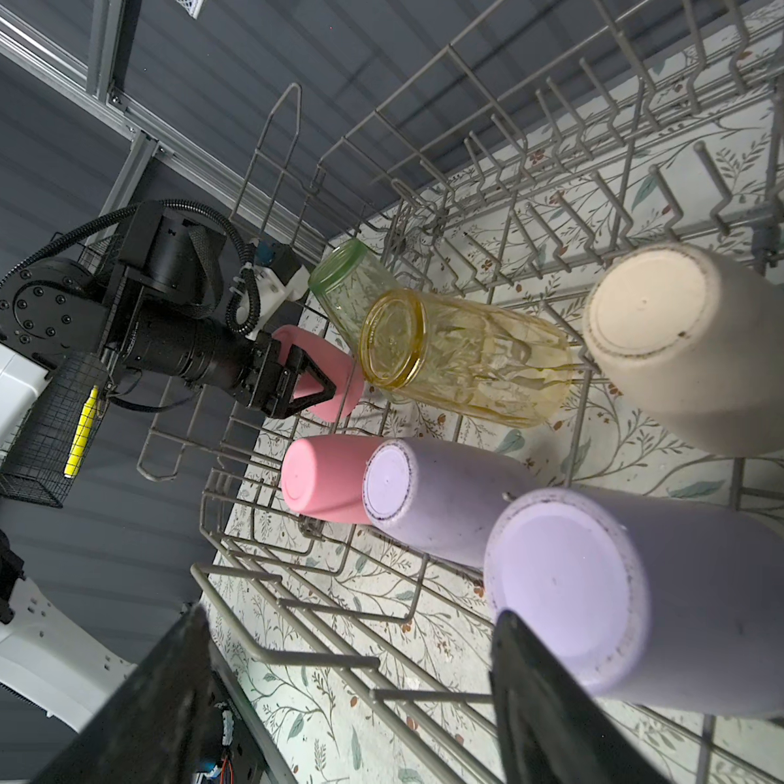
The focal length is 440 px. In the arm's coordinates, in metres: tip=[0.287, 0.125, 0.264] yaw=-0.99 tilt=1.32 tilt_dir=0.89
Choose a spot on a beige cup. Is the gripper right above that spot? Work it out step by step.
Beige cup: at (705, 344)
Spot straight below the gripper: (730, 714)
Offset right in the image ≈ 0.080 m, ignoring height (the point only appears left of the landing spot because of the viewpoint)
Offset up in the image ≈ 0.090 m
Image right, in the arm's axes = (cos(yaw), sin(yaw)) = (cos(-0.99), sin(-0.99)) = (0.549, -0.836)
Image up, in the arm's axes = (-sin(yaw), cos(yaw)) = (0.836, 0.549)
Move = offset right × image right + offset up × image up = 0.080 × (0.549, -0.836) + 0.090 × (0.836, 0.549) = (0.119, -0.017) m
Goal = tip + move = (0.287, 0.125) + (0.119, -0.017) = (0.406, 0.108) m
Distance to move = √(0.119² + (-0.017)²) = 0.120 m
Lined up (within 0.02 m)? 0.120 ≥ 0.02, so no
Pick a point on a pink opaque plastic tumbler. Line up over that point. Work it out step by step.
Pink opaque plastic tumbler: at (326, 461)
Spot straight below the gripper: (730, 714)
Offset right in the image ≈ -0.168 m
Offset up in the image ≈ 0.164 m
Image right, in the arm's axes = (cos(yaw), sin(yaw)) = (cos(-0.99), sin(-0.99)) = (0.549, -0.836)
Image up, in the arm's axes = (-sin(yaw), cos(yaw)) = (0.836, 0.549)
Move = offset right × image right + offset up × image up = -0.168 × (0.549, -0.836) + 0.164 × (0.836, 0.549) = (0.045, 0.230) m
Goal = tip + move = (0.287, 0.125) + (0.045, 0.230) = (0.332, 0.355) m
Distance to move = √(0.045² + 0.230²) = 0.234 m
Lined up already (within 0.02 m)? 0.234 ≥ 0.02, so no
